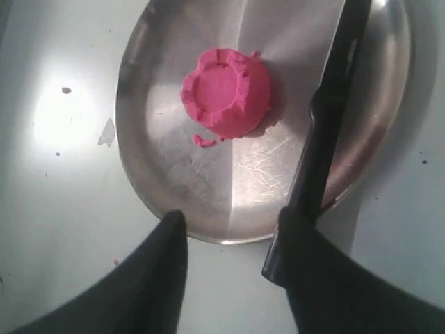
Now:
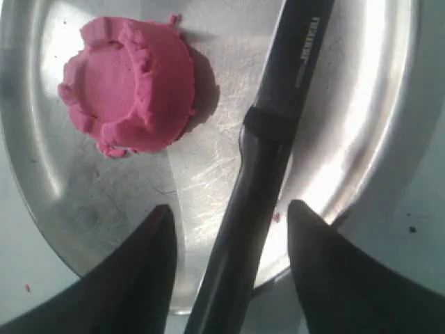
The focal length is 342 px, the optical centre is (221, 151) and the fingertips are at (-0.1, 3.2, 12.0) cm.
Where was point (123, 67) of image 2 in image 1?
[226, 77]
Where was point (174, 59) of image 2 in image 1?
[259, 73]
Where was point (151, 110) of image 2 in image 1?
[246, 101]
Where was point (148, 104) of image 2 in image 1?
[245, 96]
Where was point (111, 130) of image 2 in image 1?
[218, 115]
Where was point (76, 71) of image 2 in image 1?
[193, 82]
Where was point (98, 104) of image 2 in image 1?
[207, 102]
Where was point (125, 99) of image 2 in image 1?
[227, 97]
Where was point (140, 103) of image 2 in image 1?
[240, 96]
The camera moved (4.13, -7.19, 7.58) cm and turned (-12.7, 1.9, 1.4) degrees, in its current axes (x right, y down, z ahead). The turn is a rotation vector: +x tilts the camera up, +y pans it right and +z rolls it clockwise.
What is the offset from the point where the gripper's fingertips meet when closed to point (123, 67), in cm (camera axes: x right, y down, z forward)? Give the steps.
Same point in image 1: (226, 77)
Lens distortion: small
Without the rotation = (226, 77) rotated by (12.7, -1.9, -1.4) degrees = (212, -8)
Disparity in x = 212 - 123 = 89 px
Pixels from centre = 212 - 221 = -9 px
Depth = (focal length * move right - pixels from centre * move ahead) / disparity = (342 * 4.13 - (-9) * 7.58) / 89 = (1412.46 - (-68.22)) / 89 = 1480.68 / 89 = 16.6 cm
Right of the camera = (x - centre x) * depth / focal length = (123 - 221) * 16.6 / 342 = -4.8 cm
Down from the camera = (y - centre y) * depth / focal length = (67 - 151) * 16.6 / 342 = -4.1 cm
Offset = (right, down, depth) - fingertips = (-4.8, -4.1, 16.6) - (-0.1, 3.2, 12.0) = (-4.7, -7.3, 4.6) cm
Between the fingers? no
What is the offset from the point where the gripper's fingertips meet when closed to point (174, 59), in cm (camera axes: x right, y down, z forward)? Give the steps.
Same point in image 1: (259, 73)
Lens distortion: small
Without the rotation = (259, 73) rotated by (12.7, -1.9, -1.4) degrees = (247, -13)
Disparity in x = 247 - 174 = 73 px
Pixels from centre = 247 - 221 = 26 px
Depth = (focal length * move right - pixels from centre * move ahead) / disparity = (342 * 4.13 - 26 * 7.58) / 73 = (1412.46 - 197.08) / 73 = 1215.38 / 73 = 16.6 cm
Right of the camera = (x - centre x) * depth / focal length = (174 - 221) * 16.6 / 342 = -2.3 cm
Down from the camera = (y - centre y) * depth / focal length = (59 - 151) * 16.6 / 342 = -4.5 cm
Offset = (right, down, depth) - fingertips = (-2.3, -4.5, 16.6) - (-0.1, 3.2, 12.0) = (-2.2, -7.7, 4.6) cm
Between the fingers? no
